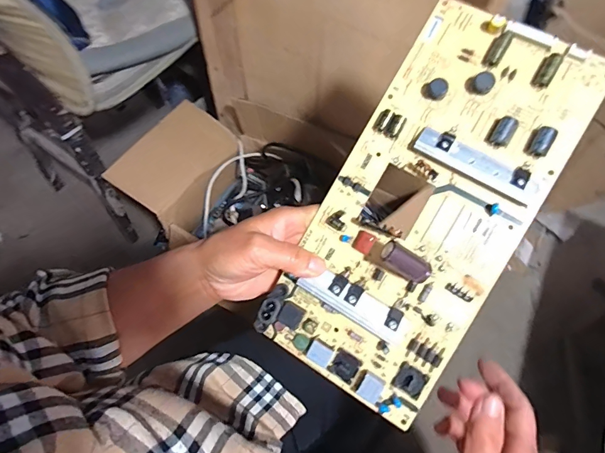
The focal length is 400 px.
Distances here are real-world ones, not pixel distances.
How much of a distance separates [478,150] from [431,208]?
0.057 meters

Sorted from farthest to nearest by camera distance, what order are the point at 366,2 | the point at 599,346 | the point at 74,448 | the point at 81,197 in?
the point at 81,197 → the point at 599,346 → the point at 366,2 → the point at 74,448

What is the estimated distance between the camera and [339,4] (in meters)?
0.511

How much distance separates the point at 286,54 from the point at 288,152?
20.1 cm

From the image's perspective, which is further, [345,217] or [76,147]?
[76,147]

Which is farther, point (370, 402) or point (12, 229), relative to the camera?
point (12, 229)

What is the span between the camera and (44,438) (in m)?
0.215

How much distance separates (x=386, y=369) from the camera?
0.317 metres

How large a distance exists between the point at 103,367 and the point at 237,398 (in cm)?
17.5

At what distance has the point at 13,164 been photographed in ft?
3.897

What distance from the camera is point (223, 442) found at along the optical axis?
12.47 inches

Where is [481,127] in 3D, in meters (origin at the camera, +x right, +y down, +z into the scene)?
(0.141, -0.078, 0.303)

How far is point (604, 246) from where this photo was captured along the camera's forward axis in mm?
1065

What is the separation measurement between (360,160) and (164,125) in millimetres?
599

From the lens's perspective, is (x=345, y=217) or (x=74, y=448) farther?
(x=345, y=217)

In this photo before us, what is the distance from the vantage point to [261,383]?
1.575 feet

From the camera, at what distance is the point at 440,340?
1.009ft

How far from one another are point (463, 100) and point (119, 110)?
1234mm

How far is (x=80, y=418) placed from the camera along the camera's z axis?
0.794 ft

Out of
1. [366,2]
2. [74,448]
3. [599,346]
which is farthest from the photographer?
[599,346]

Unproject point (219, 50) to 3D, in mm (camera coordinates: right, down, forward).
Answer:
(-155, -330, 721)

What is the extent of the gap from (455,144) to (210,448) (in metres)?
0.292

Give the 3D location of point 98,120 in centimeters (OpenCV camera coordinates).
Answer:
(-64.1, -33.6, 123.9)
